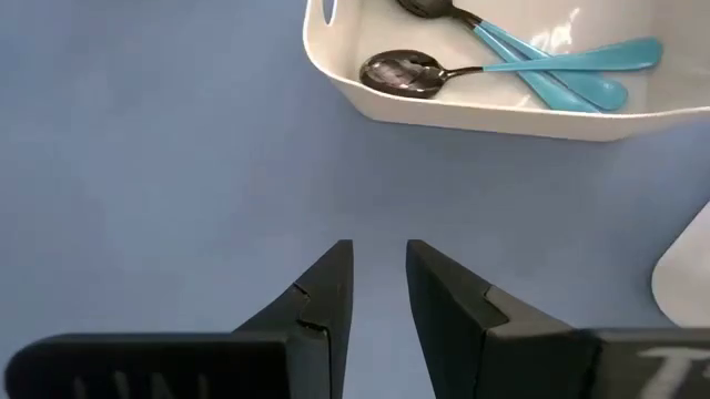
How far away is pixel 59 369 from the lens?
33 millimetres

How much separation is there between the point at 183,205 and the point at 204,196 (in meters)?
0.017

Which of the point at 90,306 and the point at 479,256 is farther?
the point at 90,306

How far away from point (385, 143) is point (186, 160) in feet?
0.474

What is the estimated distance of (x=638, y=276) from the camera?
20.3cm

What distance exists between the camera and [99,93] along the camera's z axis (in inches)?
11.10

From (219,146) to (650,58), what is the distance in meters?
0.274

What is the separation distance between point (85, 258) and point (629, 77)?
1.265 ft

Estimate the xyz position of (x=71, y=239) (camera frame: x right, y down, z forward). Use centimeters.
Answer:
(-21.5, 3.0, 27.2)

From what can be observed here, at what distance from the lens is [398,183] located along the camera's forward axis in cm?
23.2

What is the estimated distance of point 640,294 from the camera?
201mm

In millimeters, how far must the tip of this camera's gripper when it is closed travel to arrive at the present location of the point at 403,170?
131

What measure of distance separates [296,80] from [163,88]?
106mm

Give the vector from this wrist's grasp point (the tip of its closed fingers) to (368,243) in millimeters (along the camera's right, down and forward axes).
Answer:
(-2, 9, 122)

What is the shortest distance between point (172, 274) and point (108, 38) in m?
0.198

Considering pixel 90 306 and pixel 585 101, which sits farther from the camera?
pixel 90 306

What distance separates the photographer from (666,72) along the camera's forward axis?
19.3 cm

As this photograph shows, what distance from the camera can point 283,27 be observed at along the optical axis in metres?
0.259

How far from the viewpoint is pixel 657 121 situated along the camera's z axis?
0.159 meters

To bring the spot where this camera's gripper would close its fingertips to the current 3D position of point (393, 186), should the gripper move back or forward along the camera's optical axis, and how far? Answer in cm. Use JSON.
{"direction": "forward", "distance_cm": 12.3}

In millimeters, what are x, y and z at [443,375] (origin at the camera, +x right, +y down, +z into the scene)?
(19, 38, 79)

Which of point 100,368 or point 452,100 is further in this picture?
point 452,100

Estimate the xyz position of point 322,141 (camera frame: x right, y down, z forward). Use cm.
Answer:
(-2.2, -4.0, 24.5)

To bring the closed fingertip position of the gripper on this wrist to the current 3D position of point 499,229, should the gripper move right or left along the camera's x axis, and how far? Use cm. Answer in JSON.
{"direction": "right", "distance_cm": 7.7}

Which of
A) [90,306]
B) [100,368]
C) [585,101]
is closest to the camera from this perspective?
[100,368]

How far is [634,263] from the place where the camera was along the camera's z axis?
20.4 centimetres

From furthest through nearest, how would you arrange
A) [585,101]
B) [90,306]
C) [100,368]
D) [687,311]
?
[90,306] → [585,101] → [687,311] → [100,368]
